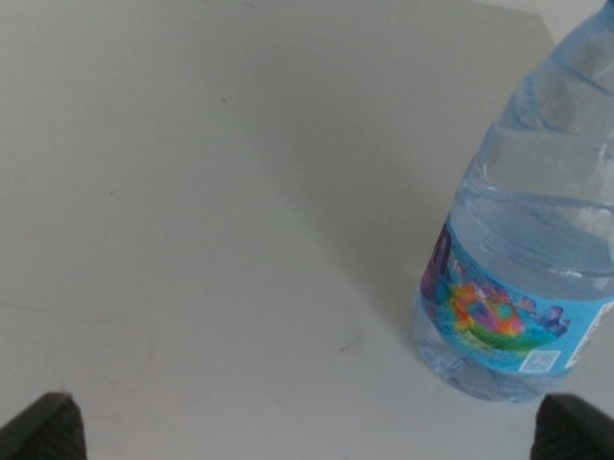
**Question:** Give the depth of point (371, 330) relative to the camera.
(a) 61 cm
(b) 16 cm
(c) 31 cm
**Answer:** c

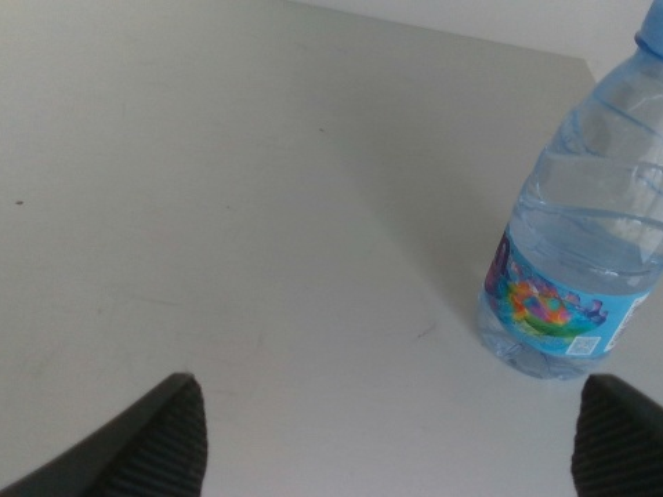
**Question:** Give the depth of point (634, 109) relative to the camera.
(a) 15 cm
(b) 10 cm
(c) 31 cm
(d) 22 cm
**Answer:** d

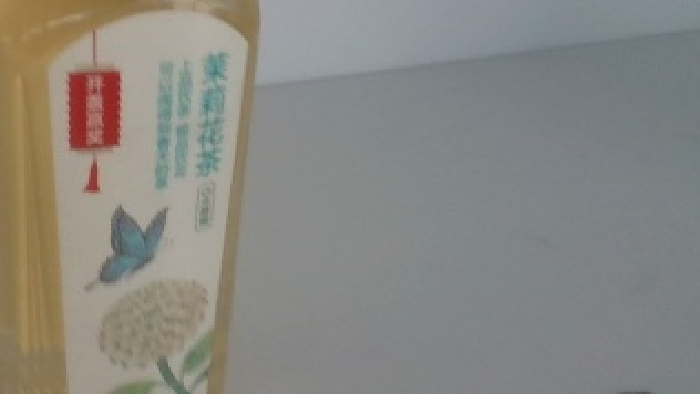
**Question:** Give the depth of point (65, 288) relative to the camera.
(a) 96 cm
(b) 37 cm
(c) 60 cm
(d) 23 cm
**Answer:** d

